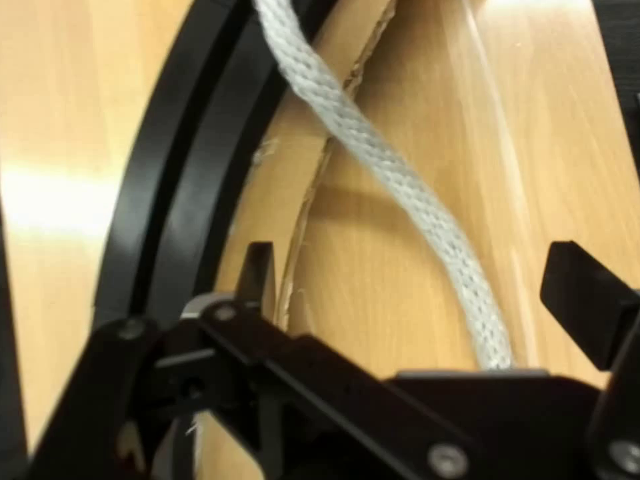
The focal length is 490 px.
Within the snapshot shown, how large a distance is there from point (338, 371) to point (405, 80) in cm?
25.6

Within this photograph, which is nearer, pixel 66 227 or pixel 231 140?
pixel 231 140

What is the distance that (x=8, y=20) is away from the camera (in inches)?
19.35

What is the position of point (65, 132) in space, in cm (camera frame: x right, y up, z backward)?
(-22.1, 9.4, -43.2)

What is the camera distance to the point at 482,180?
0.907 ft

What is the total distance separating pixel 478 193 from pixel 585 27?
0.107 m

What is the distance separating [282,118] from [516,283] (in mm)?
154

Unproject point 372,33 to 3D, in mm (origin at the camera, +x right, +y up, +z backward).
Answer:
(27, 106, -250)

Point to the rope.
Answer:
(393, 169)

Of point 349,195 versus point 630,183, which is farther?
point 349,195

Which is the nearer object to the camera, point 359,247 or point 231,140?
point 231,140

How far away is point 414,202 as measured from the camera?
26.0 cm

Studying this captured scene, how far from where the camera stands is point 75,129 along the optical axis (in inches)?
16.83

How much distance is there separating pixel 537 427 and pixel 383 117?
9.85 inches

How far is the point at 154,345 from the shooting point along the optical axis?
0.332 feet

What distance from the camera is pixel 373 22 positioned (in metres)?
0.249

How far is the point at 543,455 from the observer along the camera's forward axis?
77 mm

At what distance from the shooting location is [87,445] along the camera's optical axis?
7.7 cm
